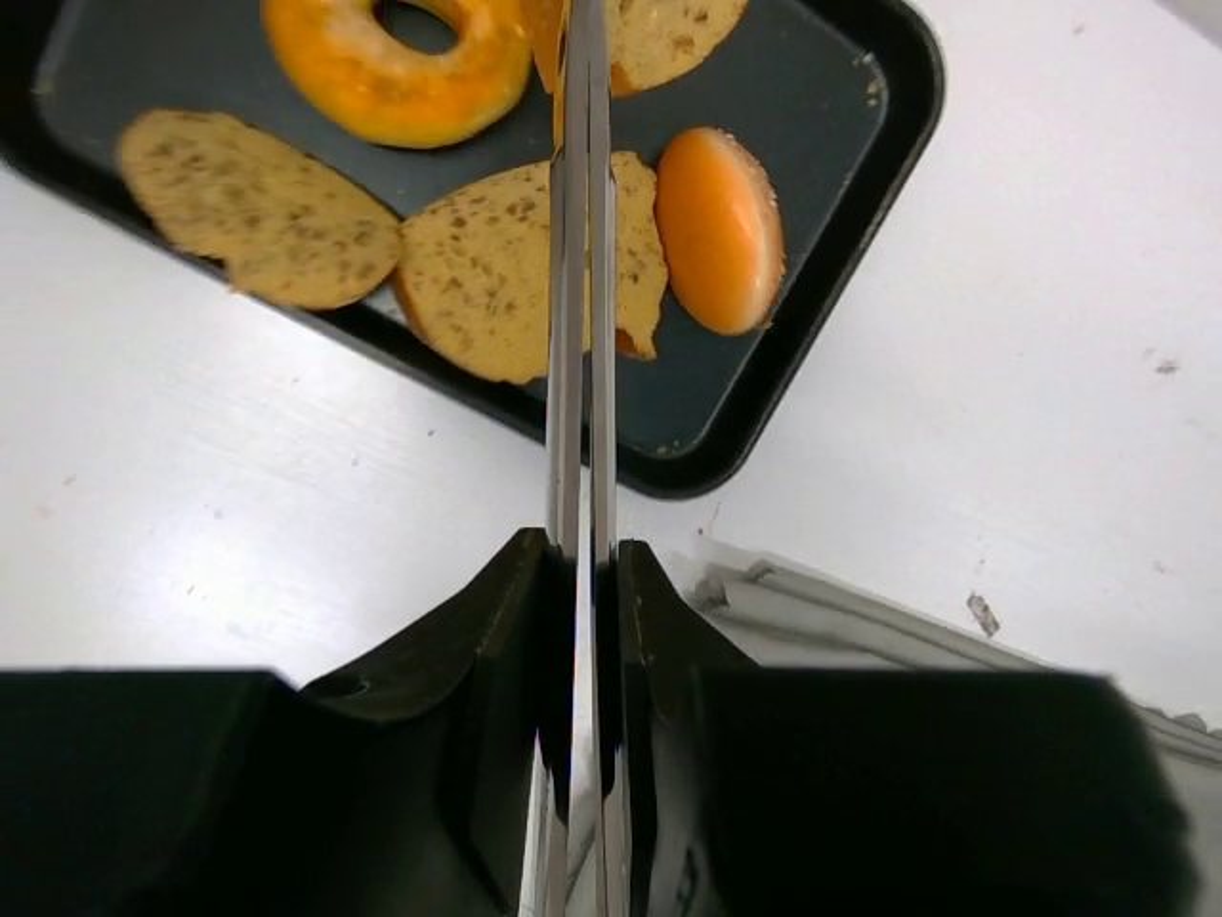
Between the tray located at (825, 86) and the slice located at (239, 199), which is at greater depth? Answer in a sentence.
The tray is deeper.

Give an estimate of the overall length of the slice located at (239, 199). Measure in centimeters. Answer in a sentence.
It's 10.8 cm long.

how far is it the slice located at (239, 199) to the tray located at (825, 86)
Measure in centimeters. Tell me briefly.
Approximately 25.6 cm.

